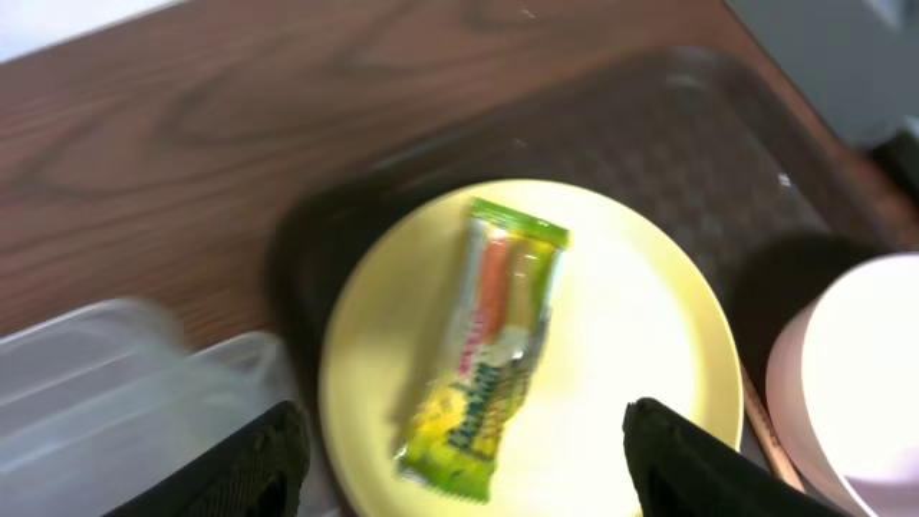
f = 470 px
The sideways and vertical offset from the gripper's axis to the black tray seen at (668, 134) is 12.2 centimetres to the right and 1.8 centimetres up.
The left-right offset of the yellow-green snack wrapper seen at (496, 331) with respect to the end effector is 1.7 centimetres to the right.
The side-to-side move that centers the gripper on the plate seen at (639, 343) is 8.8 centimetres to the right.
